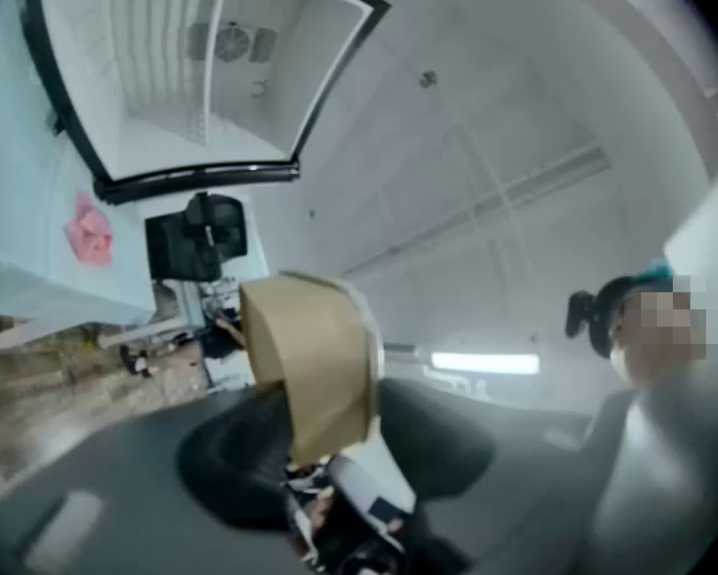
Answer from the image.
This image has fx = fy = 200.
Q1. What is the depth value of the surface at (443, 314)? Answer in a sentence.
A1. The surface at (443, 314) appears at a camera distance of 2.7 meters.

Q2. i need the depth for the surface at (213, 146)
Tell me briefly.
A2. The depth of the surface at (213, 146) is 0.3 meters.

Q3. Pick the farther one: the container seen at (313, 361) or the surface at (397, 223). Answer in a sentence.
A3. Measured from the camera, the farther of the container seen at (313, 361) and the surface at (397, 223) is the surface at (397, 223).

Q4. How far is the surface at (359, 278) beyond the surface at (291, 335) as seen from the camera? Answer in a sentence.
A4. The difference in camera distance, the surface at (359, 278) minus the surface at (291, 335), is 3.8 meters.

Q5. What distance separates the surface at (356, 171) from the camera? Answer in a sentence.
A5. Relative to the camera, the surface at (356, 171) sits at a depth of 3.1 meters.

Q6. Estimate the camera's range to the surface at (389, 175). Answer in a sentence.
A6. The camera is separated from the surface at (389, 175) by 2.7 meters.

Q7. Distance of the surface at (356, 171) relative to the container seen at (313, 361)? Answer in a sentence.
A7. The distance separating the container seen at (313, 361) and the surface at (356, 171) is roughly 3.7 meters.

